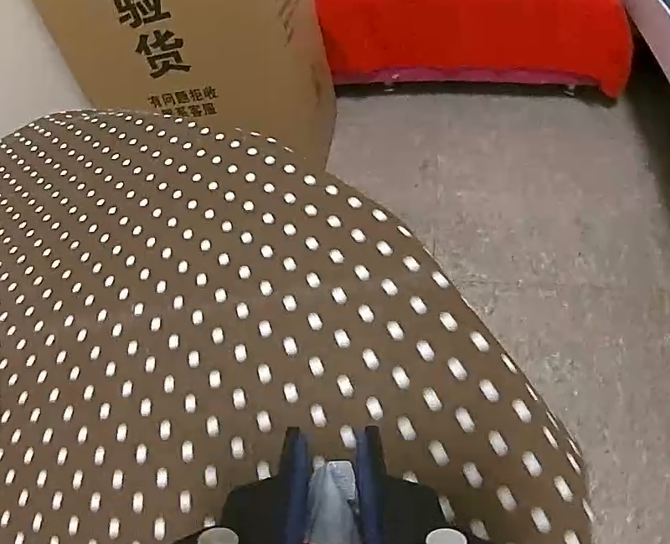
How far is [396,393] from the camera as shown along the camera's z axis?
0.485 feet

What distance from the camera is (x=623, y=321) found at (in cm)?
87.2

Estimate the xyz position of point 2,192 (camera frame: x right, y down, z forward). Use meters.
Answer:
(-0.192, -0.050, 0.254)

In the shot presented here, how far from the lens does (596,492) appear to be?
2.329 ft

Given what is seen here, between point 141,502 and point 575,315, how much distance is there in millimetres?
916

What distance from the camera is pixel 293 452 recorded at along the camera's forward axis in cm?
10.3

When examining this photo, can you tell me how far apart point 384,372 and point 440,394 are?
0.060 ft

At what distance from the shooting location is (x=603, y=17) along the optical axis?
3.286ft

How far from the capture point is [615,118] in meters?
1.187

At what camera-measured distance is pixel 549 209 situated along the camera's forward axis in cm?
105.1

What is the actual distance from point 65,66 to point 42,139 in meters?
0.827

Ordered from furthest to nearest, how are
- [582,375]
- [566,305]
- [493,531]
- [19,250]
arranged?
[566,305], [582,375], [19,250], [493,531]

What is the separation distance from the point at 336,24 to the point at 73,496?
1210 millimetres

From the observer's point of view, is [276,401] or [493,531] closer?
[493,531]

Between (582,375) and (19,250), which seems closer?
(19,250)

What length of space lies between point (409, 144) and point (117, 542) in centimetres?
118.8

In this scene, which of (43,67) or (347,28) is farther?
(347,28)

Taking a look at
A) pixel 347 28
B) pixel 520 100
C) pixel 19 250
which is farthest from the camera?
pixel 520 100

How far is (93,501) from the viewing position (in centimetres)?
14.3

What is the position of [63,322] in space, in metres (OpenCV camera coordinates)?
(-0.110, 0.019, 0.188)

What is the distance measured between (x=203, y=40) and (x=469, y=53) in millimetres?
656

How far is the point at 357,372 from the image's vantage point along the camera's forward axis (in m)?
0.154

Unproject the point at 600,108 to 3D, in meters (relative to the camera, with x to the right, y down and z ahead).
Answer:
(0.712, -0.454, 1.217)
